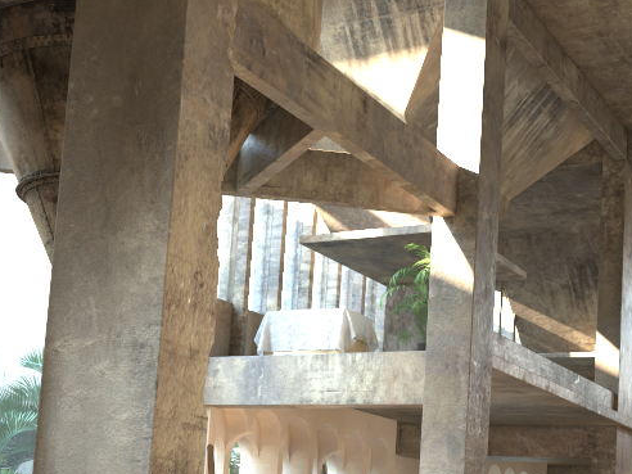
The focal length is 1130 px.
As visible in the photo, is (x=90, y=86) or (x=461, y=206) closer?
(x=90, y=86)

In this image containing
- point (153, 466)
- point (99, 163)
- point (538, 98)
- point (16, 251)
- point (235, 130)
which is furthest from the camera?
point (16, 251)

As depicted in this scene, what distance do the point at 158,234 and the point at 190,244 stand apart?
0.88 ft

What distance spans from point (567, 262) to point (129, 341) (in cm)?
2009

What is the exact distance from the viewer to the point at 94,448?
7.81 metres

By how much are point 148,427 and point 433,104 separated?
10872 millimetres

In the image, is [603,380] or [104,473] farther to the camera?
[603,380]

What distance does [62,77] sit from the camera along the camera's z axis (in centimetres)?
1108

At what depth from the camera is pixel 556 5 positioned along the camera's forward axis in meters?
17.0

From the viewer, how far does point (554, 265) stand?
26834 mm

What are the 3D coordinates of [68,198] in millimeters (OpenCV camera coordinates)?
(-1844, -278, 8525)

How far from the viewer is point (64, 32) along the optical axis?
433 inches

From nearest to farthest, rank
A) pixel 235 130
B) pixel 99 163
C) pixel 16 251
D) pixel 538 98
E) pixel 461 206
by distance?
1. pixel 99 163
2. pixel 235 130
3. pixel 461 206
4. pixel 538 98
5. pixel 16 251

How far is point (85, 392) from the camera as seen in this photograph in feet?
26.2

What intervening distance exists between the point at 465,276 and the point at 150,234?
276 inches

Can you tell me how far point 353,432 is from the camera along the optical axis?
20245 millimetres

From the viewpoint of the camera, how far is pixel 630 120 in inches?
828

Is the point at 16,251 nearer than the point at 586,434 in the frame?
No

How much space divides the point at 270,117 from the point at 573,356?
616 inches

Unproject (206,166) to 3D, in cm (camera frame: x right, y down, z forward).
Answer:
(-80, -50, 840)

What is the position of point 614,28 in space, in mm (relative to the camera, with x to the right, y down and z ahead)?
(4472, -3064, 17639)

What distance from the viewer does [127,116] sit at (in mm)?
8424

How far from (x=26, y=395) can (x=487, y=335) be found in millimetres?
43382
